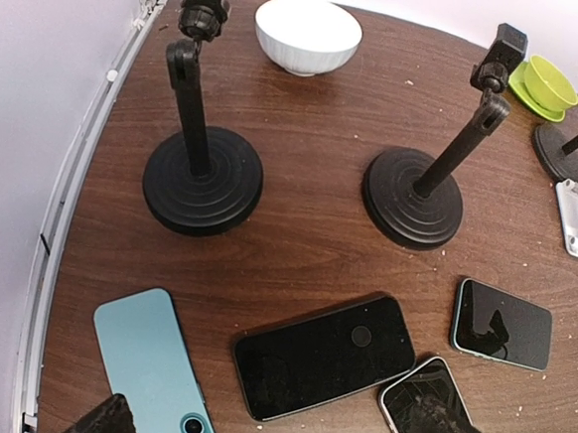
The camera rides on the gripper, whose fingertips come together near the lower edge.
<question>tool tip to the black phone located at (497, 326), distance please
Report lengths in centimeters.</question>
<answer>29.1 cm.</answer>
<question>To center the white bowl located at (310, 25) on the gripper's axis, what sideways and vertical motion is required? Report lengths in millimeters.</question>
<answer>Right 45 mm and up 190 mm.</answer>
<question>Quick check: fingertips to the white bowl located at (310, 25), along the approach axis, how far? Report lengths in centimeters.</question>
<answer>36.1 cm.</answer>
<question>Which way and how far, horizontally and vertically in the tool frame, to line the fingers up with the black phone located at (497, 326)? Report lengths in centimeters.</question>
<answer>Right 22.5 cm and down 9.9 cm.</answer>
